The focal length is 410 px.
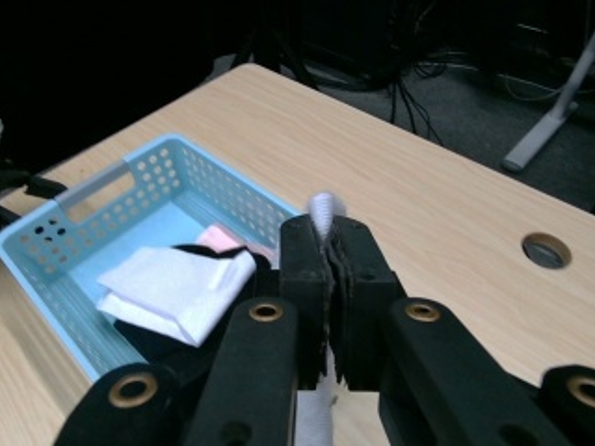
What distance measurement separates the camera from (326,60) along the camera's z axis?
1887 millimetres

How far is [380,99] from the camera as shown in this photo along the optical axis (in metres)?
1.74

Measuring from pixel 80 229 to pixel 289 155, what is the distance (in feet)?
0.89

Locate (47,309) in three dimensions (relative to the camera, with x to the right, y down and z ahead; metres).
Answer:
(-0.196, 0.068, 0.310)

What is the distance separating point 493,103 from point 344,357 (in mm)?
1865

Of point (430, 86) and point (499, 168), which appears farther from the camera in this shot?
point (430, 86)

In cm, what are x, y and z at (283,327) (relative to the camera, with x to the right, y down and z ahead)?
(-0.2, 1.7, 6.7)

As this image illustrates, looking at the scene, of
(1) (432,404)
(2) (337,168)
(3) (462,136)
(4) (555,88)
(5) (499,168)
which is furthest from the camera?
(4) (555,88)

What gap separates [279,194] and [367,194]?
0.351ft

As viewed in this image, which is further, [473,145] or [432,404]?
[473,145]

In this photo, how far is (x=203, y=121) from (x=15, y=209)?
274mm

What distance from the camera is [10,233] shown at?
360 millimetres

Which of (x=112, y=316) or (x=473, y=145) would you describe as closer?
(x=112, y=316)

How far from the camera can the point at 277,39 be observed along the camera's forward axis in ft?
4.77

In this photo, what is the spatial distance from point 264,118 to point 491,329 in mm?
409

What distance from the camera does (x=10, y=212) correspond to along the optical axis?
39.5 cm

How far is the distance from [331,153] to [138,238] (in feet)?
0.88

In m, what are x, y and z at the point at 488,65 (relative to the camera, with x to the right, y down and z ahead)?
(0.843, -0.697, 1.805)

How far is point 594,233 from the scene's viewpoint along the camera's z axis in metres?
0.45

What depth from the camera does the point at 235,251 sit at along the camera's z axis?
41.1 centimetres

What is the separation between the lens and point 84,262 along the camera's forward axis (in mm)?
434

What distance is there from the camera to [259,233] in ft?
1.43

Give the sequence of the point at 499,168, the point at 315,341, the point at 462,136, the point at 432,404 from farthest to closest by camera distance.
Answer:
the point at 462,136, the point at 499,168, the point at 315,341, the point at 432,404
